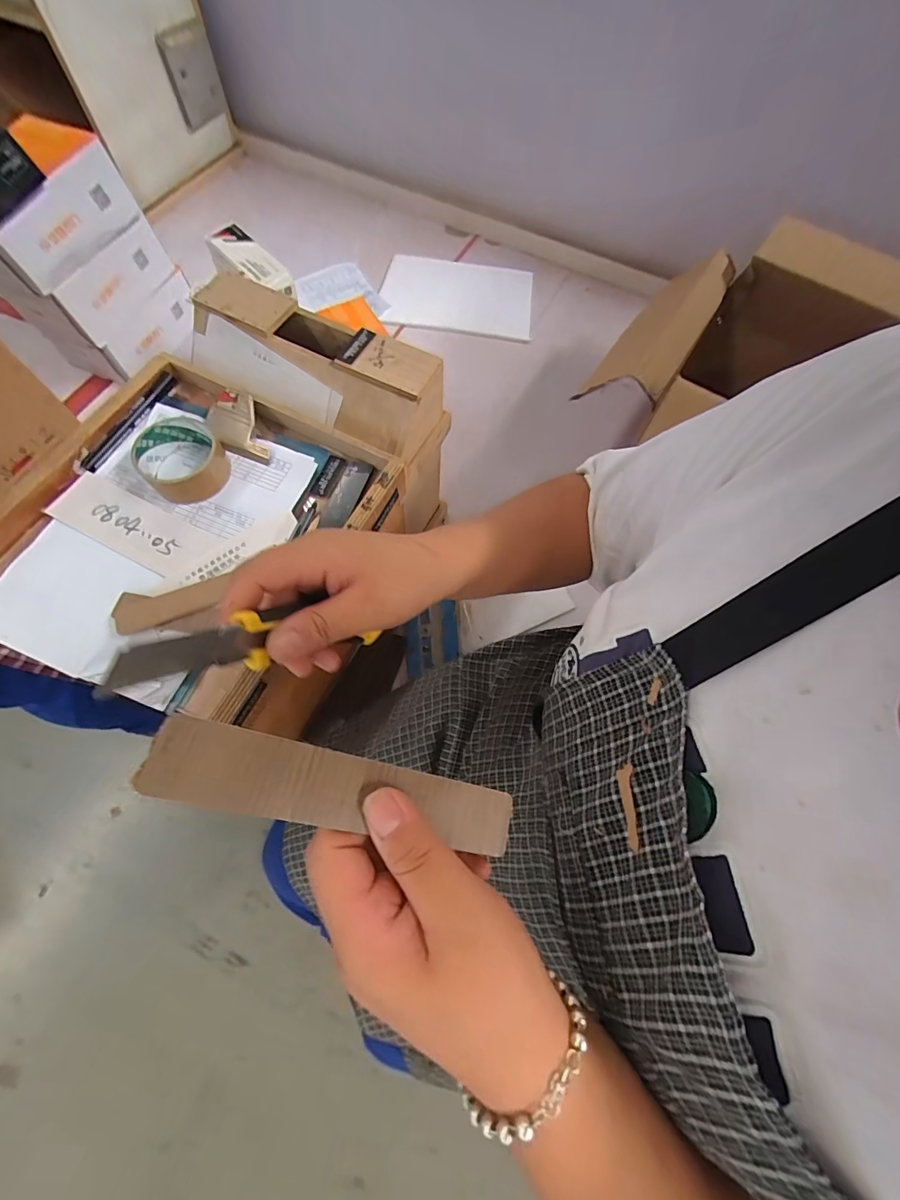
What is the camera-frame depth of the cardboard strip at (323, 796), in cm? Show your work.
Edge pixels: (149, 751), (509, 828)
Physical size parallel to the image plane: about 15.2 cm
Apparent size = sqrt((509 - 149)^2 + (828 - 751)^2) = 368 px
Focal length: about 440 px
Depth = focal length * physical size / apparent size = 440 * 15.2 / 368 = 18.2 cm
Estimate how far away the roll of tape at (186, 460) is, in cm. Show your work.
Edge pixels: (152, 423), (211, 497)
Physical size parallel to the image plane: about 10.3 cm
Apparent size = sqrt((211 - 152)^2 + (497 - 423)^2) = 95 px
Depth = focal length * physical size / apparent size = 440 * 10.3 / 95 = 47.7 cm
